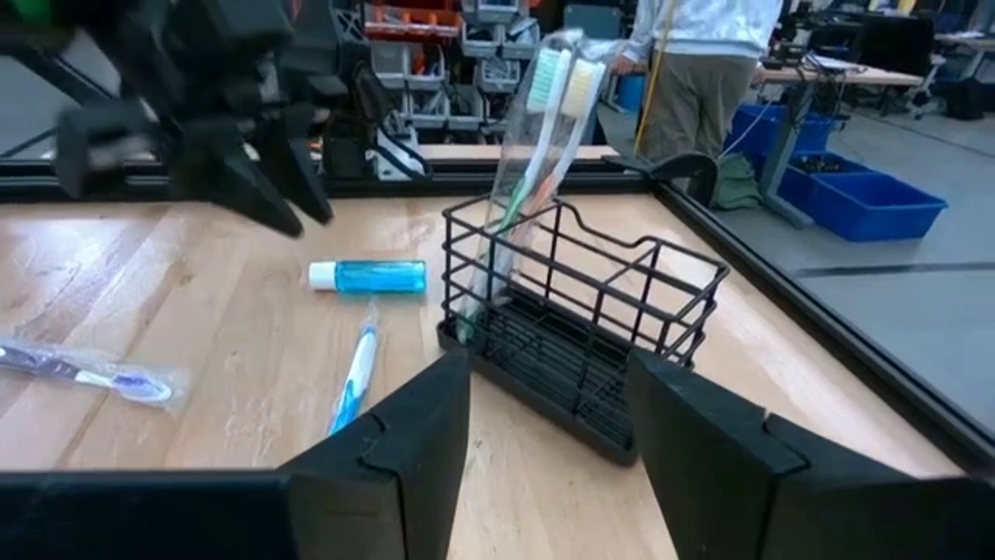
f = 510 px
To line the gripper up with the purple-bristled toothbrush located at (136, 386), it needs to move 226mm to the left.
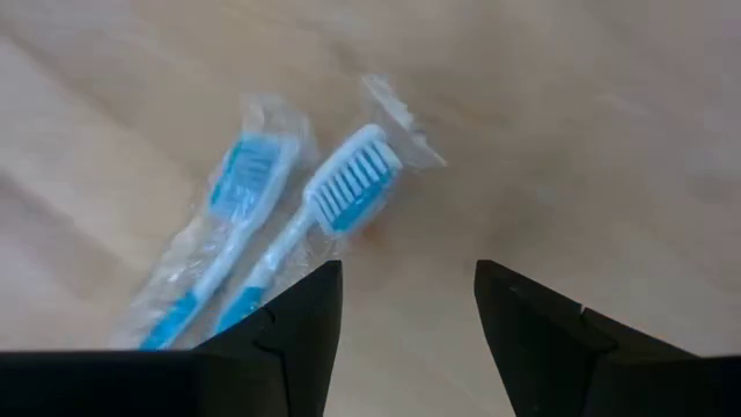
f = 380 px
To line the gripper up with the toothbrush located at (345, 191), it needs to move 18mm to the left.
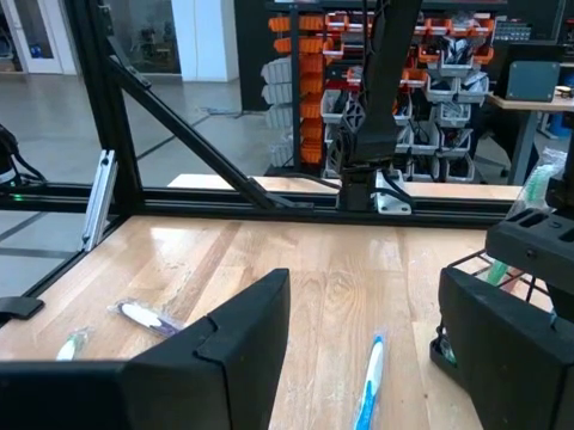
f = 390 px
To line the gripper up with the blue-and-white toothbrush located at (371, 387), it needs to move 25mm to the right.
